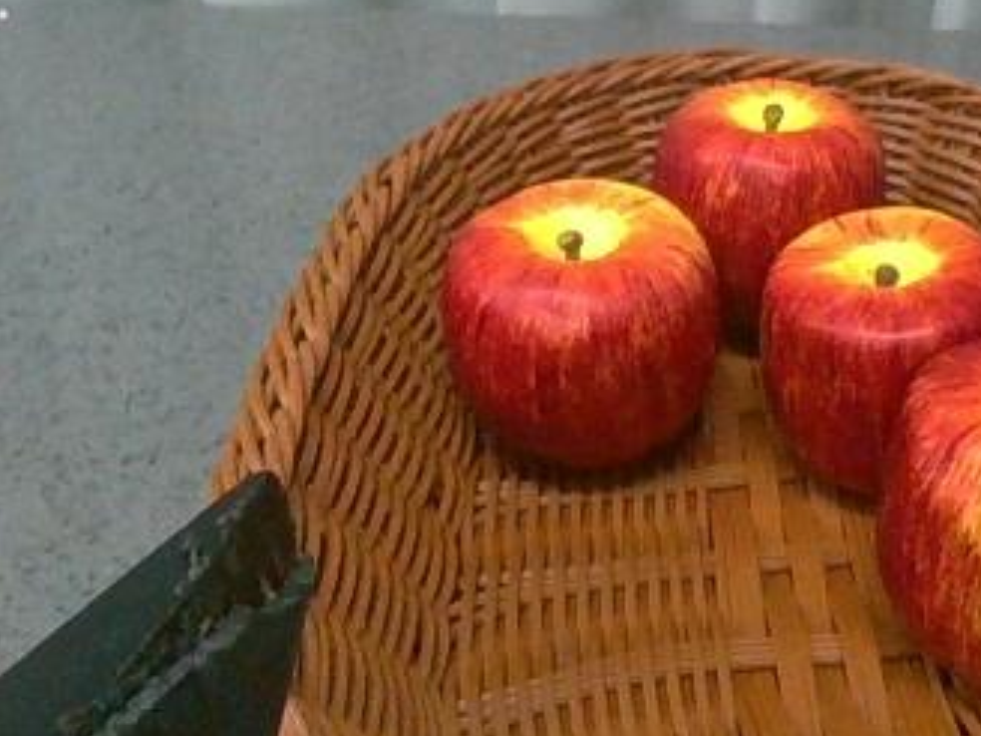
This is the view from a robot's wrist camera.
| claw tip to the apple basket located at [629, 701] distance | 16.4 centimeters |
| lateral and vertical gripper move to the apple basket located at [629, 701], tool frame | 1.6 centimeters left, then 13.7 centimeters down |
